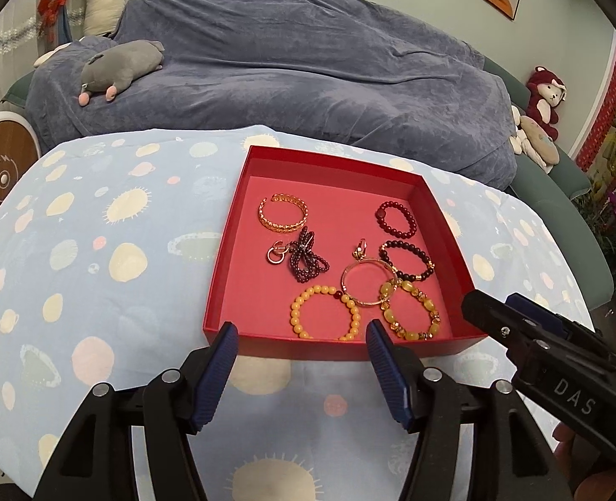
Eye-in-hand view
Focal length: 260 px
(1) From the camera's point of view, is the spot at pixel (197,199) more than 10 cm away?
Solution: yes
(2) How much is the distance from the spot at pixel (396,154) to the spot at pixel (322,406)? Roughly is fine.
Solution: roughly 90 cm
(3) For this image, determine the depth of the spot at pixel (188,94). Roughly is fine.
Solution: roughly 69 cm
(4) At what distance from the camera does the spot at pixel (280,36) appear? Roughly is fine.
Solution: roughly 87 cm
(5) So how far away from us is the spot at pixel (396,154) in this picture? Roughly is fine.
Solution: roughly 88 cm
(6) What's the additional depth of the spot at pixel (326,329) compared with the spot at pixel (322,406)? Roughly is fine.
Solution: roughly 4 cm
